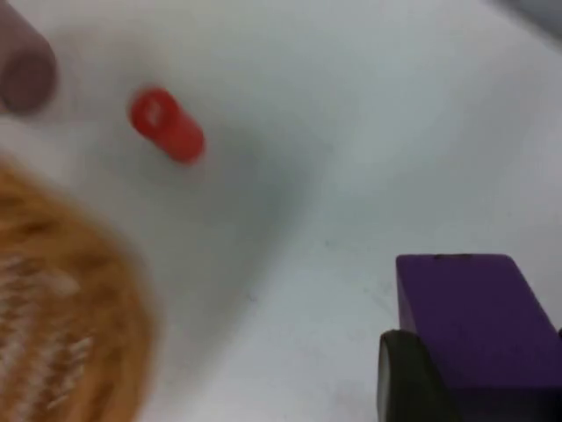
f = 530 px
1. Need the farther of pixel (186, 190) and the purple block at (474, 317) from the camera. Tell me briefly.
My answer is pixel (186, 190).
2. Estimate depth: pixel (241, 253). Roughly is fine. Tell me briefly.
It's roughly 386 mm from the lens.
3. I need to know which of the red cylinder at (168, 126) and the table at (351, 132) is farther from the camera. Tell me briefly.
My answer is the table.
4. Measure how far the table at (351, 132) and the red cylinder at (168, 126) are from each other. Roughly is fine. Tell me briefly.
Estimated: 137 mm.
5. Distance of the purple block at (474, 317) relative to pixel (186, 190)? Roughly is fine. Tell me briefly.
Estimated: 291 mm.
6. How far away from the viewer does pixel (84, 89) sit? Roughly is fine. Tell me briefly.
Somewhere near 420 mm.
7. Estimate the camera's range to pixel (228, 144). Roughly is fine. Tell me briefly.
It's about 403 mm away.
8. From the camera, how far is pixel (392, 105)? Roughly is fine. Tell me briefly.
399 mm, roughly.
